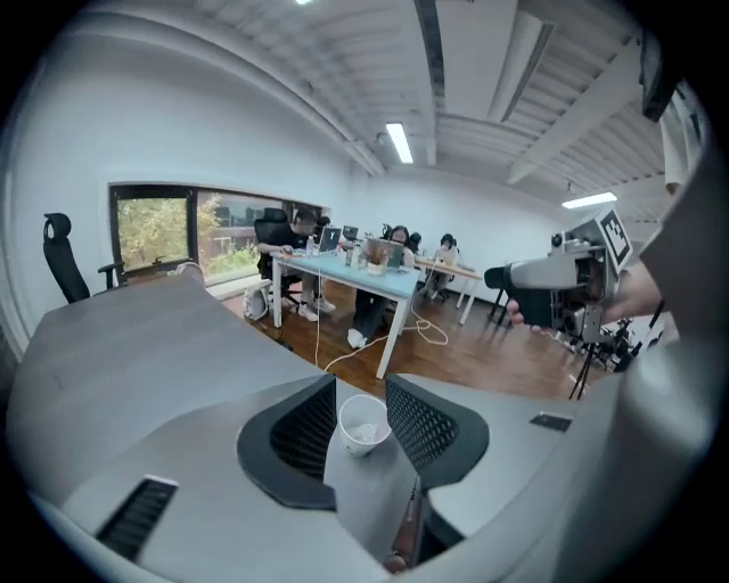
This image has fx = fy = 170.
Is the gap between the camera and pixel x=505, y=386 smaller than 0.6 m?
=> no
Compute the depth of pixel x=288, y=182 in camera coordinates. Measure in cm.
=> 231.9
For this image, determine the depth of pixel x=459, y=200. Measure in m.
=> 3.178
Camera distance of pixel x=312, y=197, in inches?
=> 114.6
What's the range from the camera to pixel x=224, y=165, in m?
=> 1.384
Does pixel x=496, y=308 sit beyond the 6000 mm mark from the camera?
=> no
